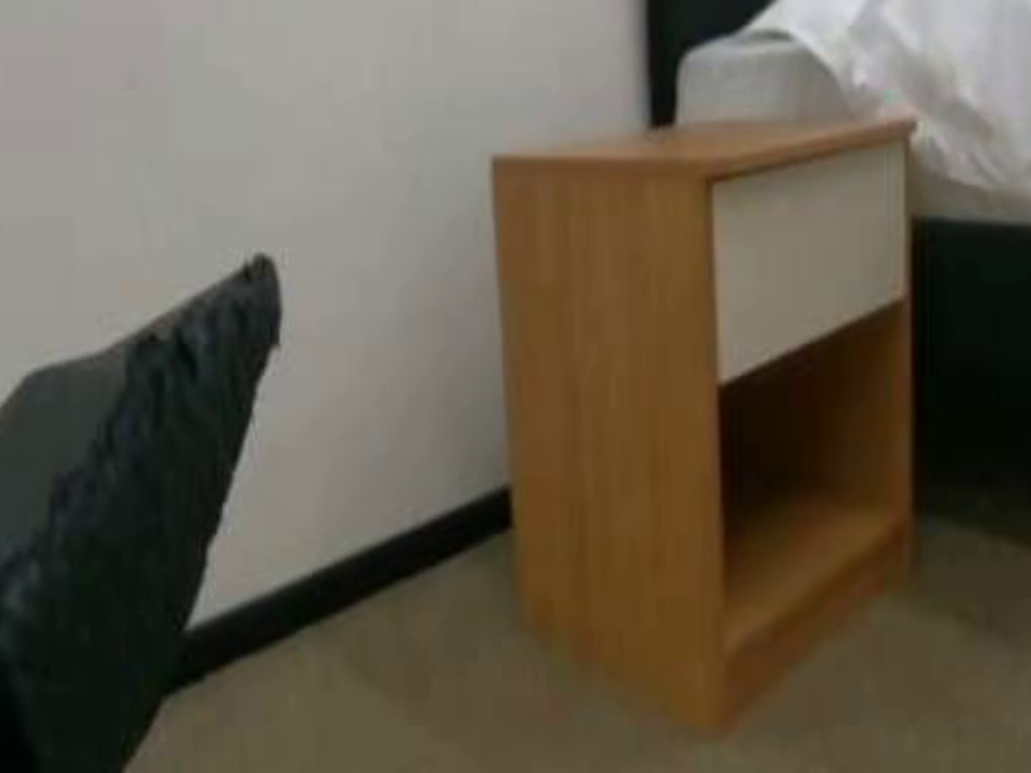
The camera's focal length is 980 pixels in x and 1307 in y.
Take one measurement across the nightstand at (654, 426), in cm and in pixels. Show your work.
Real span ≈ 49.2 cm
Opposite edges: (508, 428), (907, 423)
Span in the image = sqrt((907 - 508)^2 + (428 - 423)^2) = 399 px
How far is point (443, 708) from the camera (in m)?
1.067
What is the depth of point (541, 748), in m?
0.993
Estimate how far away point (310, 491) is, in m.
1.237
